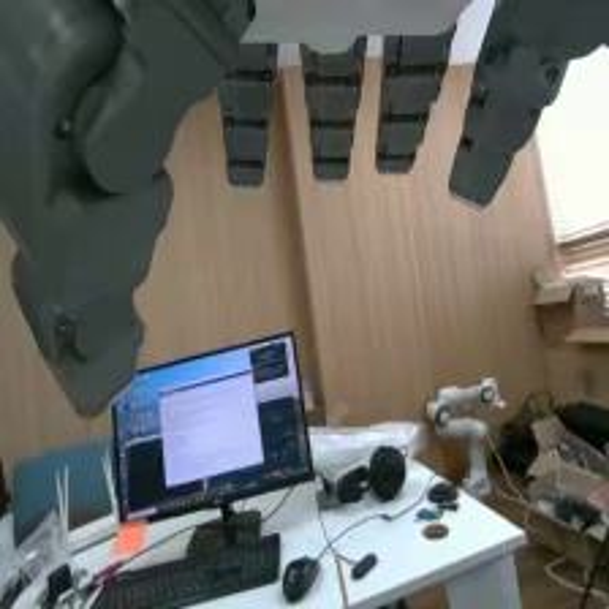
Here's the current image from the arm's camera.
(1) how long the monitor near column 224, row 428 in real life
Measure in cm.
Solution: Estimated 53 cm.
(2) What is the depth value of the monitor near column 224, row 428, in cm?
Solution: 105 cm from the camera.
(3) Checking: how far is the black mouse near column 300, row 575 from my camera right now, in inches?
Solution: Around 30 in.
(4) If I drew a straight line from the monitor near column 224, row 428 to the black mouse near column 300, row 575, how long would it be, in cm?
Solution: About 40 cm, straight-line.
